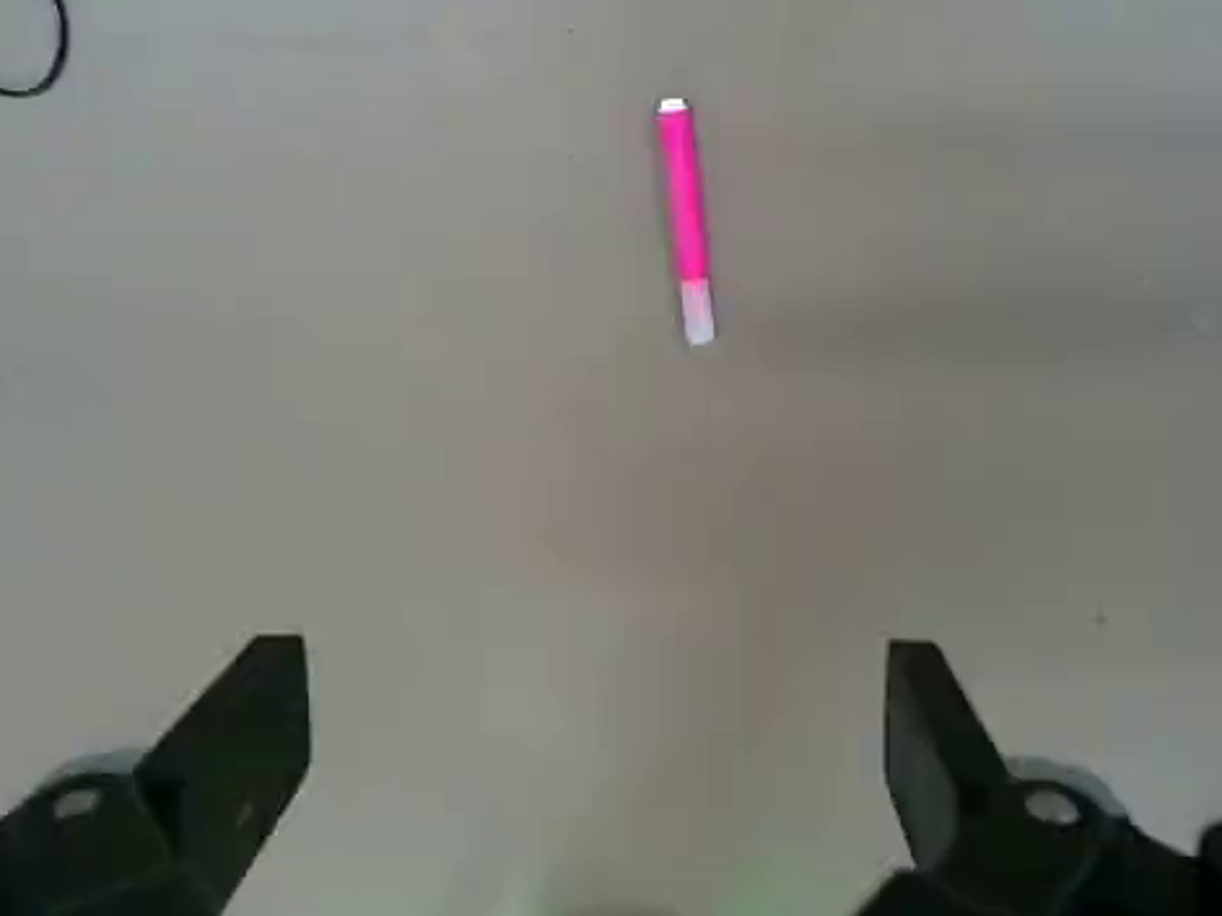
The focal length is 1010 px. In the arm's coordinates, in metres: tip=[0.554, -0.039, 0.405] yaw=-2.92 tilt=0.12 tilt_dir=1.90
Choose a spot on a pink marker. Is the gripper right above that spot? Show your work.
Pink marker: pixel (678, 128)
Spot straight below the gripper: (643, 244)
Error right in the image ≈ 0.019 m
Error up in the image ≈ 0.063 m
Image right, in the arm's axes = (cos(yaw), sin(yaw)) = (cos(-2.92), sin(-2.92)) = (-0.976, -0.220)
Image up, in the arm's axes = (-sin(yaw), cos(yaw)) = (0.220, -0.976)
Move = error right × image right + error up × image up = 0.019 × (-0.976, -0.220) + 0.063 × (0.220, -0.976) = (-0.005, -0.066) m
Goal = tip + move = (0.554, -0.039) + (-0.005, -0.066) = (0.549, -0.105) m
Distance to move = √((-0.005)² + (-0.066)²) = 0.066 m
Lined up (within 0.02 m)? 0.066 ≥ 0.02, so no
